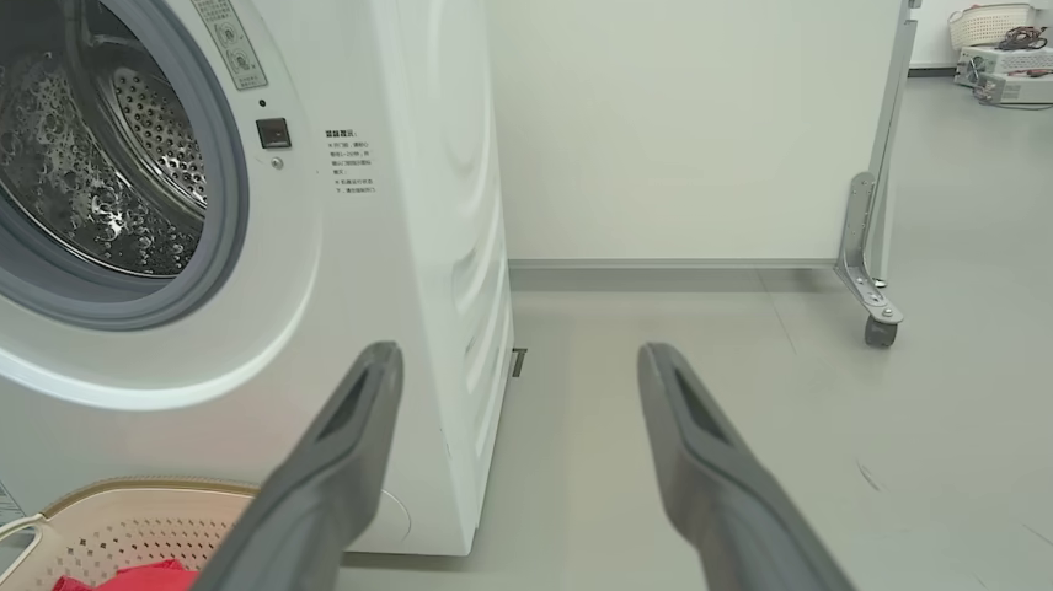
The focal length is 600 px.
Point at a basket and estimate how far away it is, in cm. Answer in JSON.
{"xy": [981, 25], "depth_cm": 287.2}
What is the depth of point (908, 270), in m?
1.196
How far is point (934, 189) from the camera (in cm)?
159.6
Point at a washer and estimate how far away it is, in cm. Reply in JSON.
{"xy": [117, 76], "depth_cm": 80.8}
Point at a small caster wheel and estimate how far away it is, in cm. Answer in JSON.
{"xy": [876, 332], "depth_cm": 96.4}
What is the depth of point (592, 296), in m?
1.233
